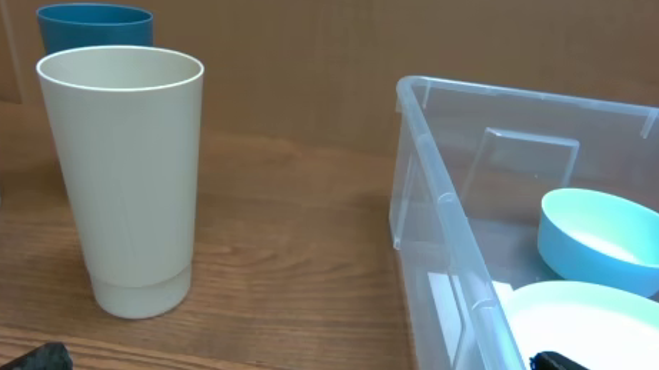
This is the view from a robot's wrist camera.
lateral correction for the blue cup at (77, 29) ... Left.
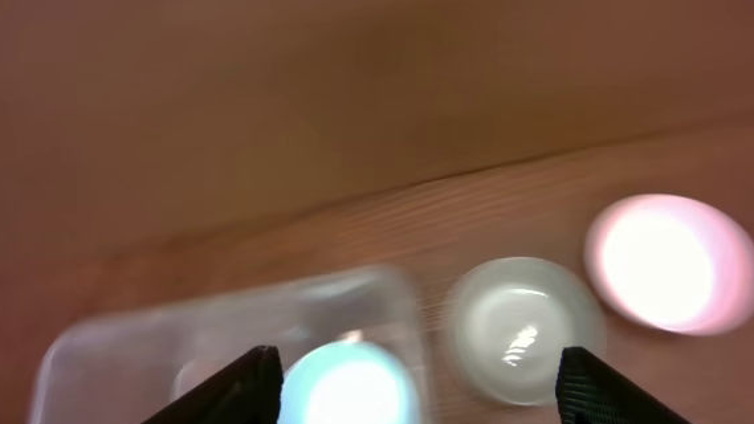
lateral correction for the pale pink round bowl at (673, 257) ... Right.
